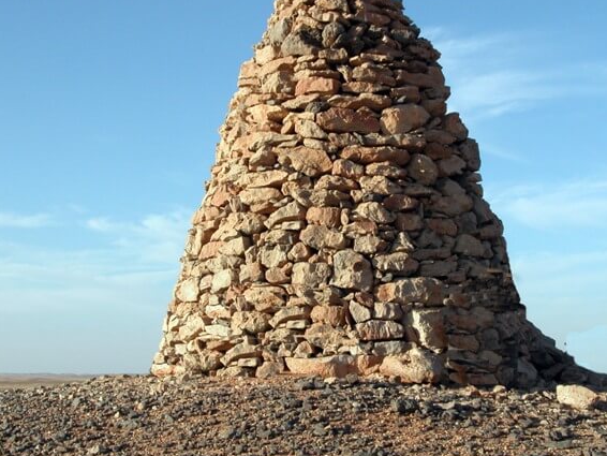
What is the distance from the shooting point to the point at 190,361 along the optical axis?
9658 millimetres

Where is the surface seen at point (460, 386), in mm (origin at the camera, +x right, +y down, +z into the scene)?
(1478, 1493, 8962)

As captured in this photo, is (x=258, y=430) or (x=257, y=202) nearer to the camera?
(x=258, y=430)

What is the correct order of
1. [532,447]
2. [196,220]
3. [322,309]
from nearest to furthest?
1. [532,447]
2. [322,309]
3. [196,220]

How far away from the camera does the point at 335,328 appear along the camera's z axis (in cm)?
894

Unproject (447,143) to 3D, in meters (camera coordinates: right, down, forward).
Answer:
(1.52, -0.90, 10.03)

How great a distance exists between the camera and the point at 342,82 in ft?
32.2

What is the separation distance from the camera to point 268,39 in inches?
411

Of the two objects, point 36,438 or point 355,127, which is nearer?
point 36,438

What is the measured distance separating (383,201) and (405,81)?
149 centimetres

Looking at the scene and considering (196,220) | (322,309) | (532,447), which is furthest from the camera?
(196,220)

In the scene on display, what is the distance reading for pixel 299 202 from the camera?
9.37m

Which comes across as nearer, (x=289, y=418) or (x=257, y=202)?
(x=289, y=418)

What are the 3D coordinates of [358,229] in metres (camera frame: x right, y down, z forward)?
(0.53, 0.01, 9.17)

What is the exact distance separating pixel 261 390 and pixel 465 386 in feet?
6.58

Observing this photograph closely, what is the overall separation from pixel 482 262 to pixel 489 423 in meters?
2.63

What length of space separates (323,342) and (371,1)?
12.6 feet

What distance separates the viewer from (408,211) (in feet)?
30.9

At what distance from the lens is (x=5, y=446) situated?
301 inches

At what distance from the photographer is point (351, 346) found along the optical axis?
8826 millimetres

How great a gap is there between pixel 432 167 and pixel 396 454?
12.2 ft

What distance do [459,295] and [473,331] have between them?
0.39 m

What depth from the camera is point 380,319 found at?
8918mm
